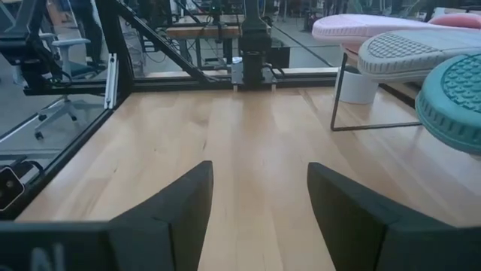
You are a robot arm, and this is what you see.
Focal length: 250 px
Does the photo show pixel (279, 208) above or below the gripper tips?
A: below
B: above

A

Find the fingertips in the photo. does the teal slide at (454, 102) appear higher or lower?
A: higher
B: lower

A

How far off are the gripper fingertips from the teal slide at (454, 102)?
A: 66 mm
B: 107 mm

B

